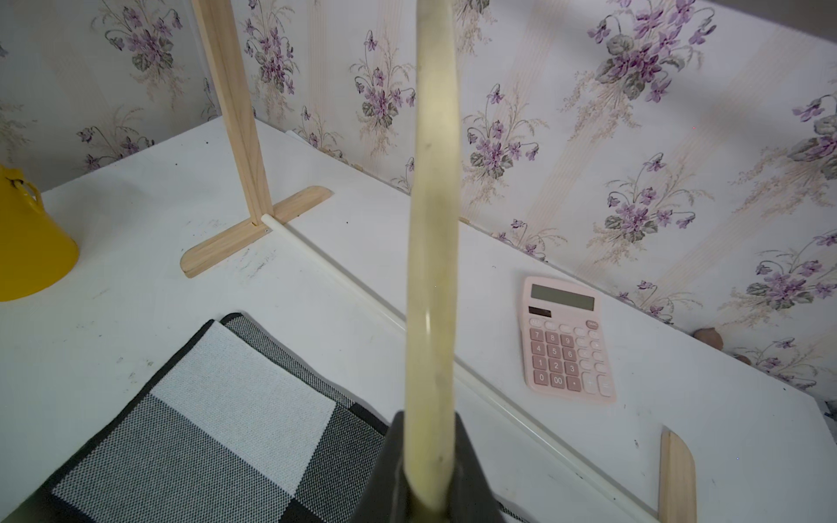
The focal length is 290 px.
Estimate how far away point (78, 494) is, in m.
0.224
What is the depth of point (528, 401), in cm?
35.3
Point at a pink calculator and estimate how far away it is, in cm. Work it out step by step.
Location: (565, 353)
Edge pixels: (562, 280), (571, 397)
Apparent size = sqrt((571 - 562)**2 + (397 - 280)**2) = 117 px
Actual size ~ 14.8 cm
Depth = focal length * actual size / apparent size = 290 * 14.8 / 117 = 36.7 cm
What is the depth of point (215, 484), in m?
0.244
